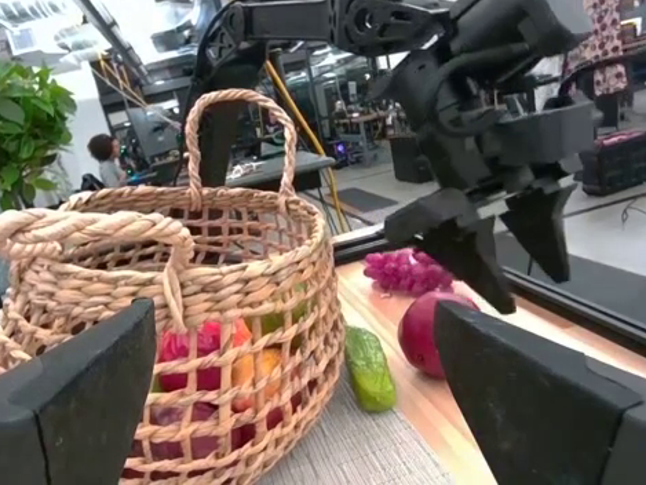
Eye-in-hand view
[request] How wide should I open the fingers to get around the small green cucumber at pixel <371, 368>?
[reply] From the image, the width of the small green cucumber at pixel <371, 368> is estimated at 0.035 meters.
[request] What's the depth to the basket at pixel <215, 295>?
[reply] The distance from the camera to the basket at pixel <215, 295> is 0.248 meters.
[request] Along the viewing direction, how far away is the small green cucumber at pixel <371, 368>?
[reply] The small green cucumber at pixel <371, 368> sits 0.404 meters from the camera.
